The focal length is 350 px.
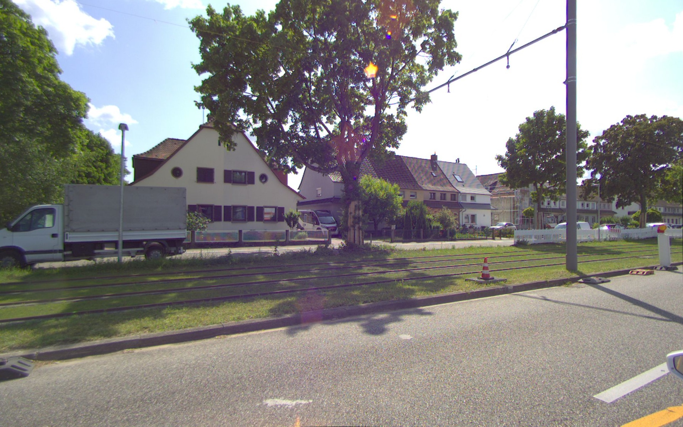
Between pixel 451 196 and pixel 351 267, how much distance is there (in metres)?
39.2

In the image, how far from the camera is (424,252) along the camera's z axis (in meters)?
16.7

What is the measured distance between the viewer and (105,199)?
12.3 metres

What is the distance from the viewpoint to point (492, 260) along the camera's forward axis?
13711mm

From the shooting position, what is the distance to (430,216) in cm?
3360

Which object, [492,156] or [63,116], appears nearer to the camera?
[63,116]

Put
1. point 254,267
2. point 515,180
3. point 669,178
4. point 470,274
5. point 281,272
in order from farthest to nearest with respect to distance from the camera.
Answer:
point 669,178
point 515,180
point 254,267
point 281,272
point 470,274

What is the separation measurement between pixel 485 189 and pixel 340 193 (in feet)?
125

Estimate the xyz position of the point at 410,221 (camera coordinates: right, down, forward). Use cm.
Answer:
(676, 56, 3572)

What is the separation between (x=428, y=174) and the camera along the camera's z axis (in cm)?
4757

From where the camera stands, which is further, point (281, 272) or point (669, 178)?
point (669, 178)

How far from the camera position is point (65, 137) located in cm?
1251

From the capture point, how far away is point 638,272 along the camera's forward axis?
34.9 ft

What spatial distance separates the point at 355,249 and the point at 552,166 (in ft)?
55.3

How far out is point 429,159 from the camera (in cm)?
5052

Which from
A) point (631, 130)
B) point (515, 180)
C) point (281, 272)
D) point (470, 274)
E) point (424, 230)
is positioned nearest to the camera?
point (470, 274)

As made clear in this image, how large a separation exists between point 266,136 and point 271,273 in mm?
8998

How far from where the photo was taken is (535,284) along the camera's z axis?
28.7ft

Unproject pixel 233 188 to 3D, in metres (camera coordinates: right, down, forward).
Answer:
(-8.87, -2.15, 28.16)

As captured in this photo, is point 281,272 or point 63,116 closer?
point 281,272

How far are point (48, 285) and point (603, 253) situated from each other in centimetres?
2113

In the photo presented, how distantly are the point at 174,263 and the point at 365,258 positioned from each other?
274 inches

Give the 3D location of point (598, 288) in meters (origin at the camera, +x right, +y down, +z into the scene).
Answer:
(5.95, 1.62, 8.21)
